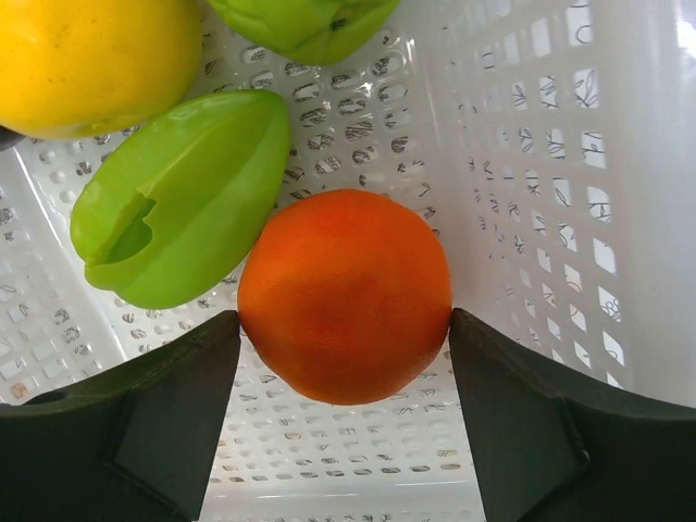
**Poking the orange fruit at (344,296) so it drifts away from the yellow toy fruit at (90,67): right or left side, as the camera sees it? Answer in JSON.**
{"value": "left"}

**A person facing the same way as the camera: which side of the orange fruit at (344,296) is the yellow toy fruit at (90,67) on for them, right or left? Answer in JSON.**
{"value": "left"}

